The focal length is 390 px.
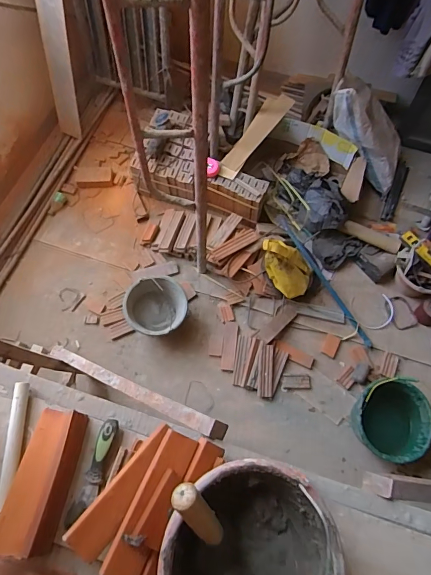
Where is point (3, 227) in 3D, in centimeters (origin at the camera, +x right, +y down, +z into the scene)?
(-112.7, -31.7, 207.9)

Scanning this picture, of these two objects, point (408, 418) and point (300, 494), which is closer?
point (300, 494)

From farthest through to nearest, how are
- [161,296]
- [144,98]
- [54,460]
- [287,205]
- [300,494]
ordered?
1. [144,98]
2. [287,205]
3. [161,296]
4. [54,460]
5. [300,494]

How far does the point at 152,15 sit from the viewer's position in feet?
6.42

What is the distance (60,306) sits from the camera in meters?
1.89

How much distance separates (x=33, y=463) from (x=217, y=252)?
4.392 feet

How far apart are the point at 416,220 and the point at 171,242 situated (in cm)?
128.9

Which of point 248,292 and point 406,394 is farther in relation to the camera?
point 248,292

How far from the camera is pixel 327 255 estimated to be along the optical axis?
1989 mm

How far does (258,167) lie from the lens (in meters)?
2.18

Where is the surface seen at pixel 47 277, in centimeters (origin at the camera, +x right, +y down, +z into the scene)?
(-84.8, -5.1, 198.0)

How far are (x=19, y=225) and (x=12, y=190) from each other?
0.19 m

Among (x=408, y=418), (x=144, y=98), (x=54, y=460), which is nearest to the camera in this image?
(x=54, y=460)

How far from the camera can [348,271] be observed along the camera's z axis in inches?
77.42

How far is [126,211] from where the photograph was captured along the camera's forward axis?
2115mm

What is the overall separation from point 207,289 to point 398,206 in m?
1.11

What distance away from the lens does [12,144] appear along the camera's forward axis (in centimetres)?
201.7

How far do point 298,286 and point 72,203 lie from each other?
4.259ft

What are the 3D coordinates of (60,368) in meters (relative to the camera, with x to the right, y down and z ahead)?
(-0.501, 0.262, 1.269)

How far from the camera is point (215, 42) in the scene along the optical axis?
5.523ft

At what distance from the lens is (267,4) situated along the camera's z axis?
1.54 meters

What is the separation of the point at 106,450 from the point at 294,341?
1.25 meters

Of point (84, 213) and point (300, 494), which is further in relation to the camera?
point (84, 213)
